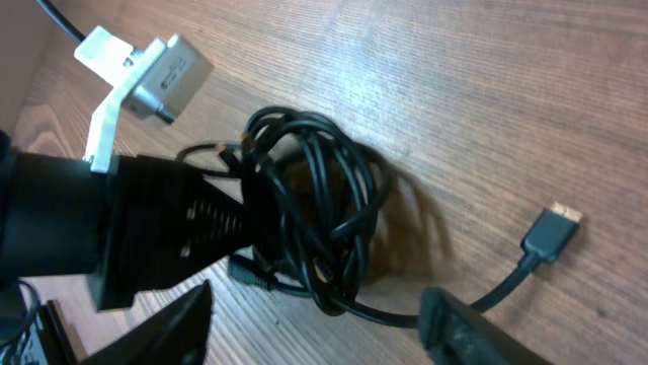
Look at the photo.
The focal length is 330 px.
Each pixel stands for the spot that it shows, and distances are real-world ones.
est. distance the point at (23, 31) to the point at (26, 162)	25 in.
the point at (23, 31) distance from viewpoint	23 in.
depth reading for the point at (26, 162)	5 in.
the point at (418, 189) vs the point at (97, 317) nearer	The point at (418, 189).
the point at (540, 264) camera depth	6 in.
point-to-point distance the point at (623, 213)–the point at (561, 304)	2 in.
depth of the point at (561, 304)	6 in.
